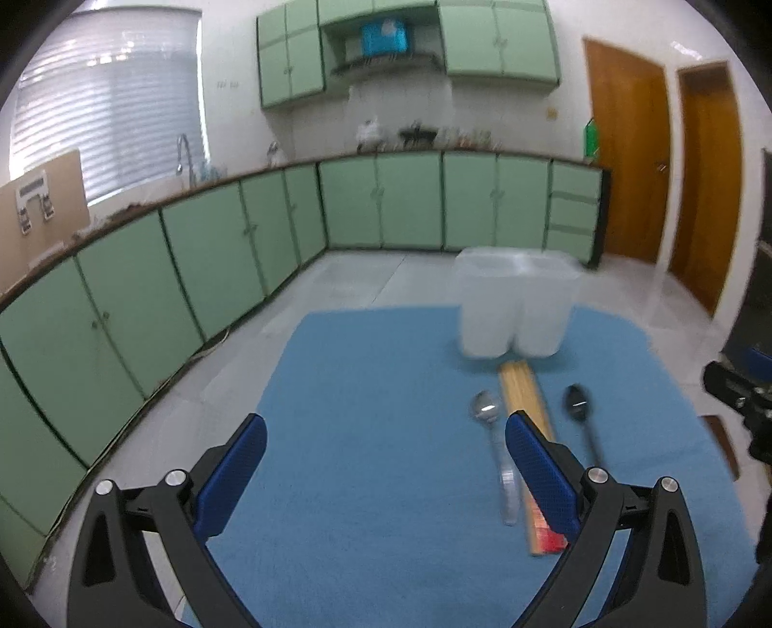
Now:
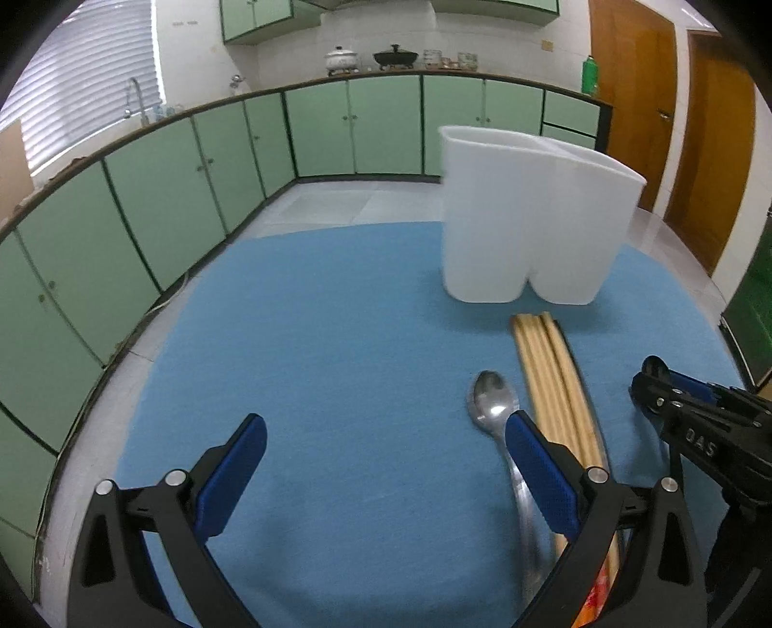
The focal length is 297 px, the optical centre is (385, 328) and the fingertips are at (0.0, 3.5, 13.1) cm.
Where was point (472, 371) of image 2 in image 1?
[472, 395]
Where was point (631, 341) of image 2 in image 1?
[583, 376]
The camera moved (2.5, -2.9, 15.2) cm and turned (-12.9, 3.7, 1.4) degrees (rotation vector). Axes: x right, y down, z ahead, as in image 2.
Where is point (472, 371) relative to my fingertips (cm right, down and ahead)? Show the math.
In image 1: (472, 395)
Lens distortion: too large to triangulate
Estimated depth ≈ 18.2 cm
Right of the camera ≈ 5.5 cm
Down from the camera ≈ 2.7 cm
Offset = (right, down, depth) - fingertips = (5.5, 2.7, 18.2) - (0.0, 3.5, 13.1) = (5.5, -0.8, 5.1) cm
Between the fingers? no
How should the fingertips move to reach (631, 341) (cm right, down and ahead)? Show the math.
In image 1: (583, 376)
Lens distortion: too large to triangulate
Estimated depth ≈ 18.6 cm
Right of the camera ≈ 20.8 cm
Down from the camera ≈ 1.1 cm
Offset = (right, down, depth) - fingertips = (20.8, 1.1, 18.6) - (0.0, 3.5, 13.1) = (20.8, -2.4, 5.5) cm
Between the fingers? no
